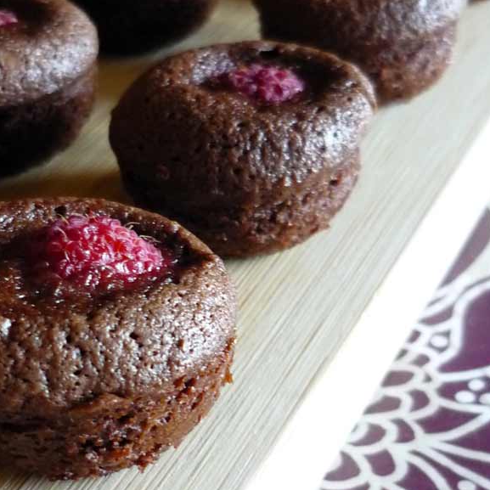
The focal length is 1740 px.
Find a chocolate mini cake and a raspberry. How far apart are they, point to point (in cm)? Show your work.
Chocolate mini cake: pixel (70, 334), depth ~ 22.1 cm
Raspberry: pixel (94, 255), depth ~ 23.0 cm
Gap in the image plane ~ 1.1 cm
Depth gap = 23.0 - 22.1 = 0.9 cm
Total distance = sqrt(gap in the image plane**2 + depth gap**2) = sqrt(1.1**2 + 0.9**2) = 1.4 cm
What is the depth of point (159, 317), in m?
0.225
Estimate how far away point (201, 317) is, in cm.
22.8
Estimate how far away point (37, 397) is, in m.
0.219
